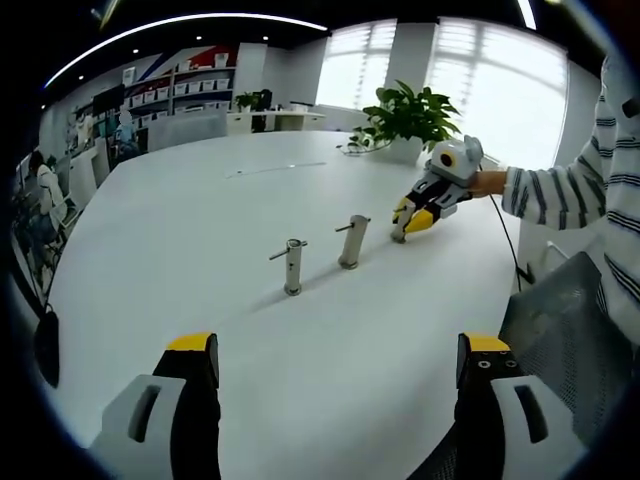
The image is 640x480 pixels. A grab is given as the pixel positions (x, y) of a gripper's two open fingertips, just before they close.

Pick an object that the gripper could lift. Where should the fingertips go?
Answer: [[250, 276], [322, 260]]

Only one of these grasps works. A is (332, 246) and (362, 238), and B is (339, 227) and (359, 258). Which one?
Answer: B

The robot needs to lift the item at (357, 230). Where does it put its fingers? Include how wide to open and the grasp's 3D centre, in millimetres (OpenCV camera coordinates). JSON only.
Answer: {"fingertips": [[331, 230], [375, 255]], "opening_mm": 61, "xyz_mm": [22, -3, 246]}

